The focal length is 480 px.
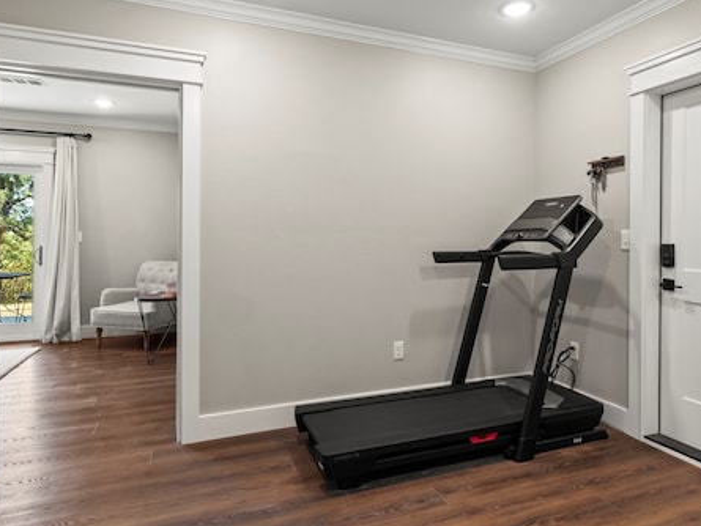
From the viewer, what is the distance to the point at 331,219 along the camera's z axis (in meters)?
3.02

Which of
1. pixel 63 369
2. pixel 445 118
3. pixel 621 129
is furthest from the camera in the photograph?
pixel 63 369

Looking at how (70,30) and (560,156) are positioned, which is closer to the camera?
(70,30)

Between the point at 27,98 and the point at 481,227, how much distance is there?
480 centimetres

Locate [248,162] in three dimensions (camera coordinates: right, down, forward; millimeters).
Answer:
(-599, -596, 2853)

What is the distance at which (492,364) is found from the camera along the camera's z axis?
3467 mm

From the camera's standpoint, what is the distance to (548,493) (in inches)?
84.9

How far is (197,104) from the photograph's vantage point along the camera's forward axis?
8.95ft

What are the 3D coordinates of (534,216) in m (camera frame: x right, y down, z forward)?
(1.13, -0.29, 2.83)

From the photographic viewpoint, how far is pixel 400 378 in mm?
3224

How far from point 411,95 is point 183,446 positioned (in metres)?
2.58

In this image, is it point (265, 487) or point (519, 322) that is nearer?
point (265, 487)

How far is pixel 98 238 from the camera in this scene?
5.96 meters

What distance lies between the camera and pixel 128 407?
3.44 metres

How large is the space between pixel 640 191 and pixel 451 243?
121 cm

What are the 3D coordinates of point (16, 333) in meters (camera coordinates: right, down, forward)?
(-3.74, 0.78, 5.69)

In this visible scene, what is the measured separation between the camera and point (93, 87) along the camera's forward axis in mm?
4693

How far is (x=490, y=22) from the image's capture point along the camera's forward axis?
2866 mm

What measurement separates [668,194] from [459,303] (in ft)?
4.76

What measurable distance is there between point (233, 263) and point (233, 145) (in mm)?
692

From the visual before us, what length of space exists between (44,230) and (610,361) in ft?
19.6

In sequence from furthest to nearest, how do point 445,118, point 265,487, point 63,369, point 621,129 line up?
point 63,369, point 445,118, point 621,129, point 265,487

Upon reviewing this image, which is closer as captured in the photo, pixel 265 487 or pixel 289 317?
pixel 265 487
